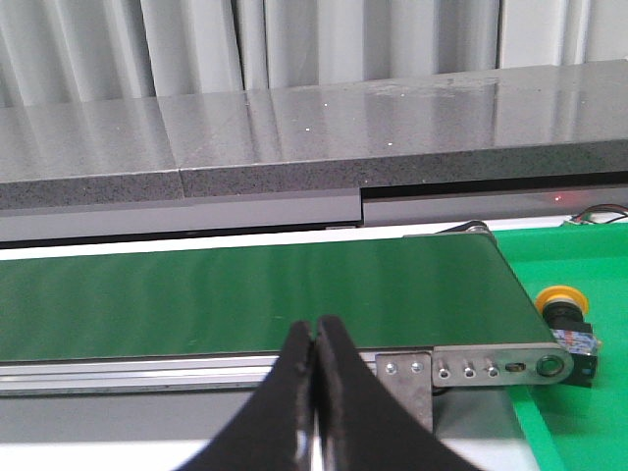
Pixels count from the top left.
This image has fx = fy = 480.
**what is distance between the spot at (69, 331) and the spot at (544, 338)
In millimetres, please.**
314 mm

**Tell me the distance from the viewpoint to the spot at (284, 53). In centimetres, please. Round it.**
111 cm

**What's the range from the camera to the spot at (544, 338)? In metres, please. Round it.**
0.29 m

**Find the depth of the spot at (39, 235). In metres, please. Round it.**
0.65 m

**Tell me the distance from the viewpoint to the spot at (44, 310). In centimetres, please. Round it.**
37 cm

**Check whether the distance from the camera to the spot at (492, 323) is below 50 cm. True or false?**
true

